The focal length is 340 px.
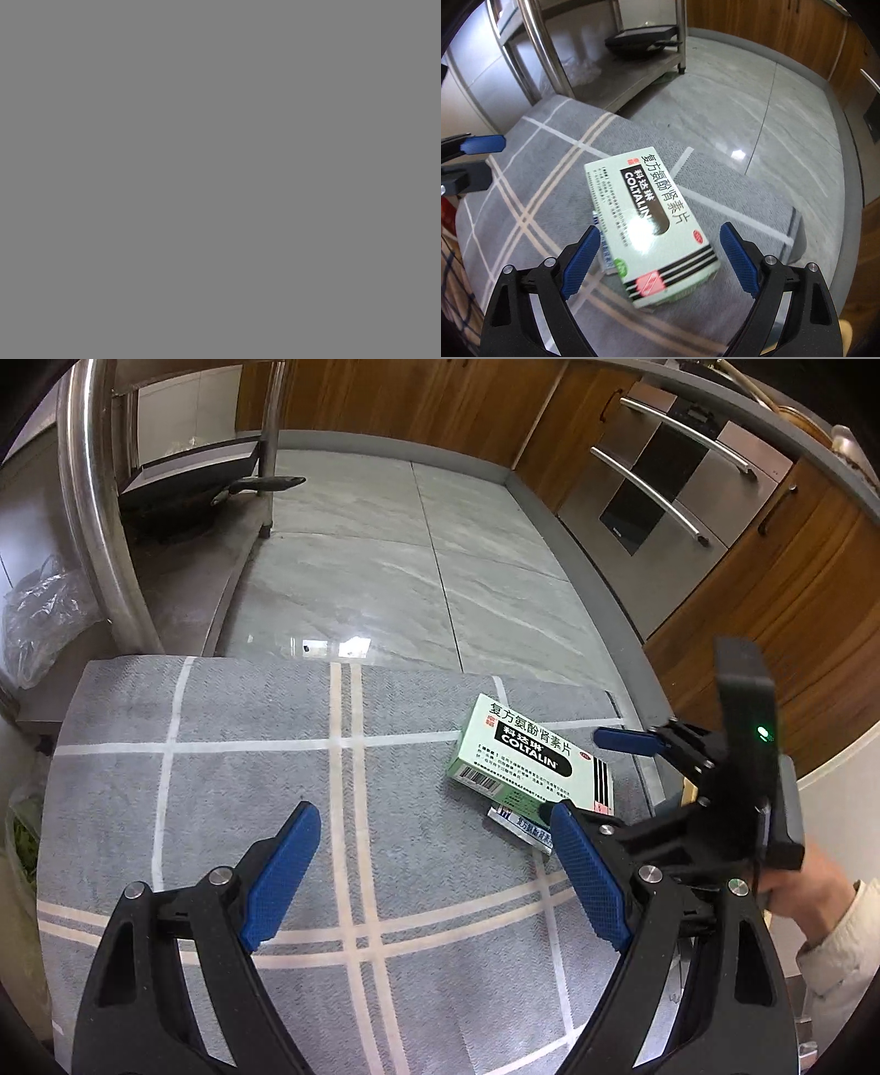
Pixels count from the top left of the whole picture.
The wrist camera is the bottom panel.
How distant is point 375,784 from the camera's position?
207mm

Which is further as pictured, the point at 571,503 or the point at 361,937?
the point at 571,503

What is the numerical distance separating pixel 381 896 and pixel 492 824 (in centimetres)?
8.7

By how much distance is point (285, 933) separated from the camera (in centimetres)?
14.6

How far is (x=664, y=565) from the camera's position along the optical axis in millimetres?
581

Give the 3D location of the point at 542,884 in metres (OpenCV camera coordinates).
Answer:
(0.072, 0.112, 0.204)

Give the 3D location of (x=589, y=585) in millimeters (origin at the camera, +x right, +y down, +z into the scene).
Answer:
(439, -388, 842)

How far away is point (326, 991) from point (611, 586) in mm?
960

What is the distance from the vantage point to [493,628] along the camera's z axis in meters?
0.682

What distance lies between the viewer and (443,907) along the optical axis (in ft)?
0.592

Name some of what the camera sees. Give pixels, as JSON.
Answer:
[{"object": "dark pan", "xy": [182, 496]}]

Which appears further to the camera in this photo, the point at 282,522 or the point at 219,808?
the point at 282,522

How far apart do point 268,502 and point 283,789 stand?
658 mm

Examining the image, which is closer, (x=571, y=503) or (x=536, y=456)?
(x=571, y=503)

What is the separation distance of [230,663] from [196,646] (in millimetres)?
195

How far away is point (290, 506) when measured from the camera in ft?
2.352

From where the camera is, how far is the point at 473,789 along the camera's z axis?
20.6cm

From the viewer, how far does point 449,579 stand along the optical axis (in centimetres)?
72.5
